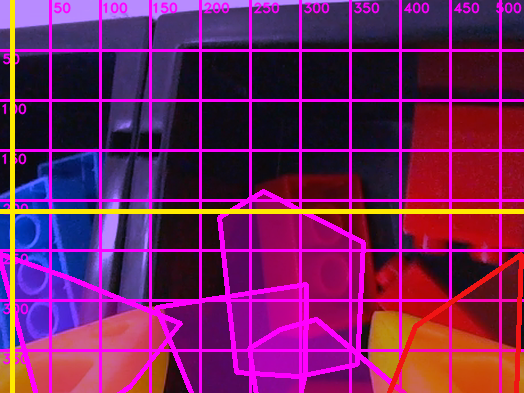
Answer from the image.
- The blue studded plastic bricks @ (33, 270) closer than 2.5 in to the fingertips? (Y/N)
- N
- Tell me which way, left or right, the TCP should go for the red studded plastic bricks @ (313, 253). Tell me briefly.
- Should be right.
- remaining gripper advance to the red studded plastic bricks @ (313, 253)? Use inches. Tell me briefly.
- 2 in along the approach axis.
